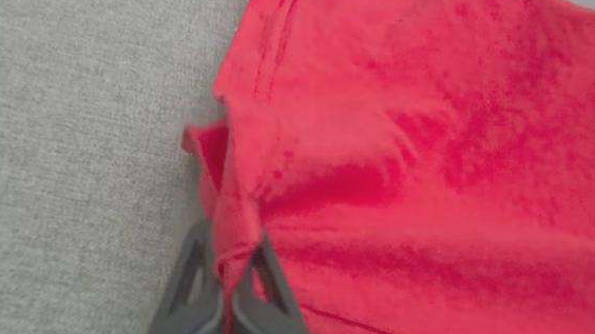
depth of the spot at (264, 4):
211 mm
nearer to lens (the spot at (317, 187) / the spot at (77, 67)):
The spot at (317, 187)
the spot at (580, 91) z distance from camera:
195 mm
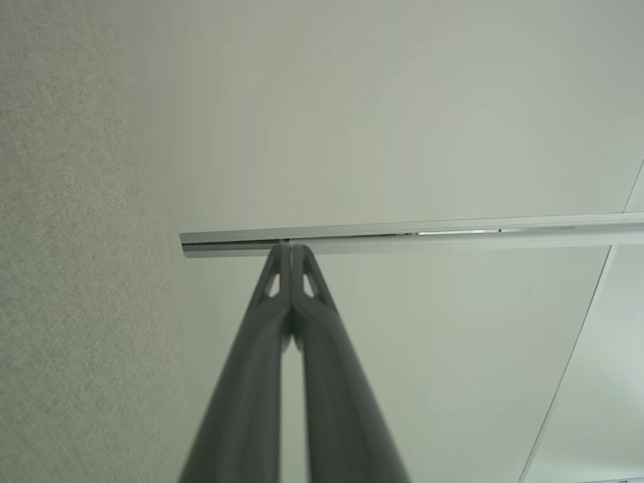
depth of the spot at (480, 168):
719 mm
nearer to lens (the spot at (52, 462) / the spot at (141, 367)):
The spot at (52, 462)
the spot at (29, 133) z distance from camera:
175 mm
